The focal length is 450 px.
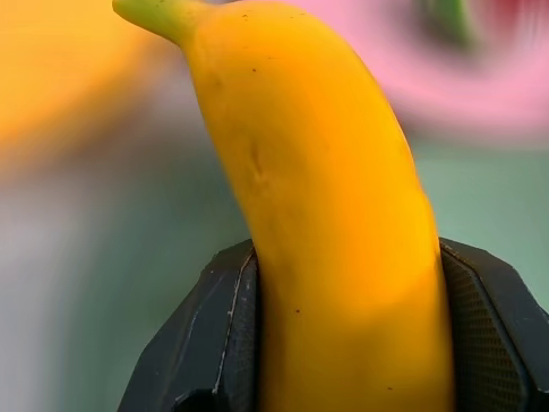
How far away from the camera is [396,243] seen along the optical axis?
0.246 feet

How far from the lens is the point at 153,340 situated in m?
0.068

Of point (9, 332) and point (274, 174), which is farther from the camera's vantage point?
point (9, 332)

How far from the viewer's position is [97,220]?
0.132 m

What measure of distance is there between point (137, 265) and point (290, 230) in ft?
0.211

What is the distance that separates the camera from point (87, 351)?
0.116m

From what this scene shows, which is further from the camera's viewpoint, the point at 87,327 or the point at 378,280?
the point at 87,327

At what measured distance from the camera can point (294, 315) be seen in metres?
0.076

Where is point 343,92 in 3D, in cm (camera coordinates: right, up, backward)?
(1.3, 2.2, -8.6)

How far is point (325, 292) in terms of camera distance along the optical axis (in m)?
0.073

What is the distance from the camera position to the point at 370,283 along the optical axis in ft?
0.235

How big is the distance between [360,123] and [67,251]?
0.300 feet

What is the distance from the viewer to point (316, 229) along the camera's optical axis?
0.250ft

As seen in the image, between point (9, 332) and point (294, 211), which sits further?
point (9, 332)

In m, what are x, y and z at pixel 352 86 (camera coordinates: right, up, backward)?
(0.015, 0.024, -0.088)

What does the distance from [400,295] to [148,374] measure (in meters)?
0.040

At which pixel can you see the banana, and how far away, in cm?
[331,268], 7.4 cm
